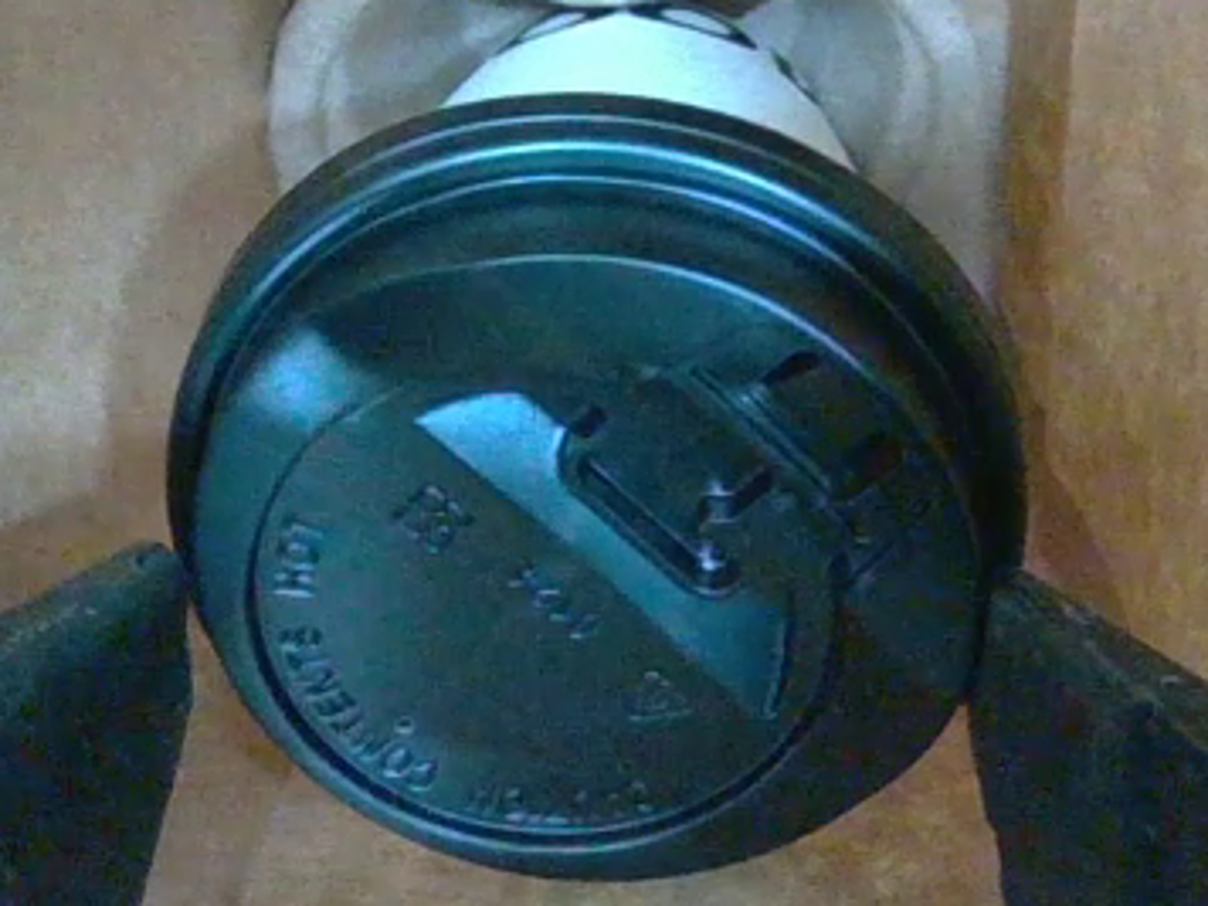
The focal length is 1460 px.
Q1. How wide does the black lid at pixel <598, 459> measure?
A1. approx. 78mm

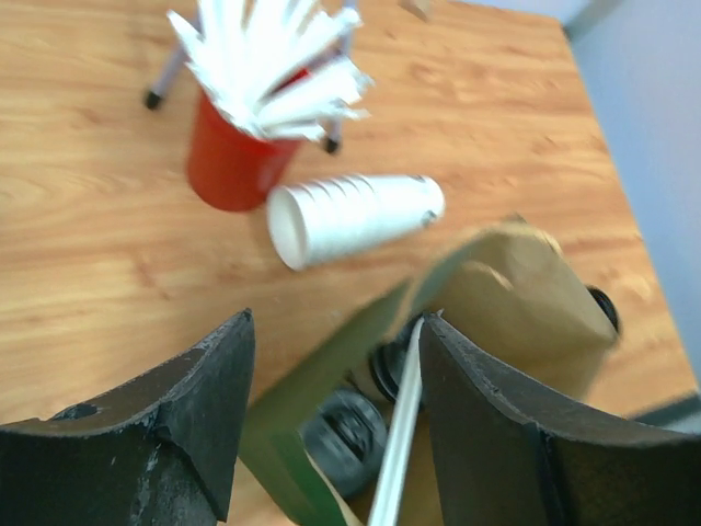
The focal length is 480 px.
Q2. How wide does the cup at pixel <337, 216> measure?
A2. approx. 82mm

